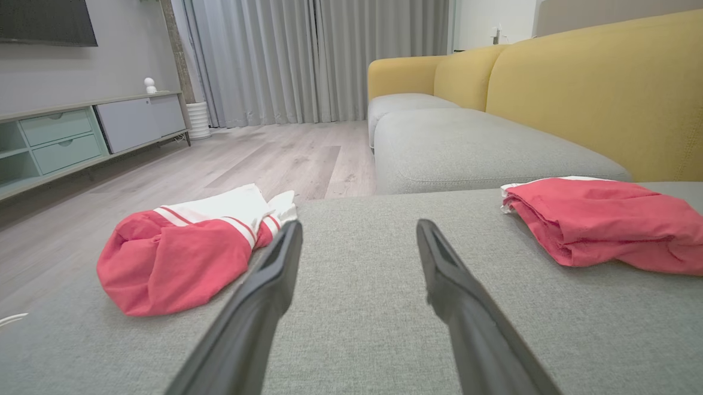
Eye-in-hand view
How far is the spot at (x=554, y=103) from where the picture was taken? No need to be exact. Spell it out.
Nine hundred eighty-eight millimetres
How far does the camera sit from the low TV cabinet located at (x=65, y=139)? No need to be exact. Spell it out.
One thousand six hundred seven millimetres
So is the spot at (x=75, y=302) further from the camera than 130 millimetres, would you say? Answer yes or no.
Yes
